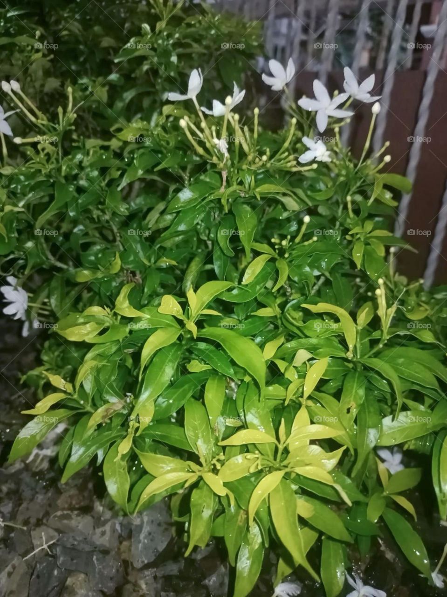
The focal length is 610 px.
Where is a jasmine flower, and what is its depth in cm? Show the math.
Pixel: (325, 105)
Opposite edges: (302, 97), (351, 115)
Apparent size = sqrt((351 - 302)^2 + (115 - 97)^2) = 52 px
Physical size: about 4.4 cm
Distance from the camera = focal length * physical size / apparent size = 610 * 4.4 / 52 = 51.6 cm
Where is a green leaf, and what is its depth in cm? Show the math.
Pixel: (289, 523)
Opposite edges: (277, 486), (315, 579)
Apparent size = sqrt((315 - 277)^2 + (579 - 486)^2) = 100 px
Physical size: about 6.6 cm
Distance from the camera = focal length * physical size / apparent size = 610 * 6.6 / 100 = 40.3 cm
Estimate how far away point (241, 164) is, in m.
0.498
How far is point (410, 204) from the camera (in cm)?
70.0
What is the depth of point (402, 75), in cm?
65.8
